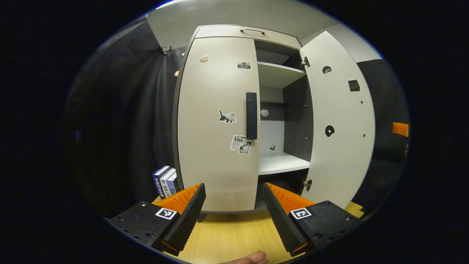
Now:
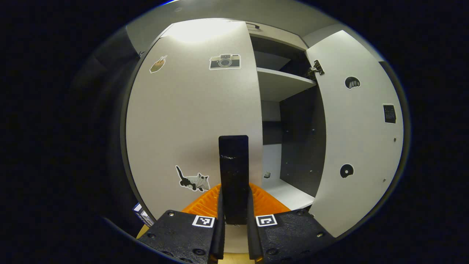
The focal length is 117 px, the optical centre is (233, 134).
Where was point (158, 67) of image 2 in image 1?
[204, 60]
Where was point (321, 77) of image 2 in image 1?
[308, 68]
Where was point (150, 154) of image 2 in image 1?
[199, 106]
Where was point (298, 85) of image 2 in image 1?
[294, 75]
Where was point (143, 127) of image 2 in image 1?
[195, 92]
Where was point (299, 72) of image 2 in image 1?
[296, 65]
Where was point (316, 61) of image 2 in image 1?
[305, 57]
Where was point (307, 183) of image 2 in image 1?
[304, 152]
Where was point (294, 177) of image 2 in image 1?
[294, 147]
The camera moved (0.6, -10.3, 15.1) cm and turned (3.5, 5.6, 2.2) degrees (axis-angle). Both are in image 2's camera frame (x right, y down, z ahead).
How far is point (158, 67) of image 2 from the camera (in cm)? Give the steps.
Same point in image 1: (204, 60)
Lens distortion: too large to triangulate
Estimated depth ~ 16.0 cm
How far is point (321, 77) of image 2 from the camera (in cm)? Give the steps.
Same point in image 1: (308, 68)
Lens distortion: too large to triangulate
Estimated depth ~ 22.7 cm
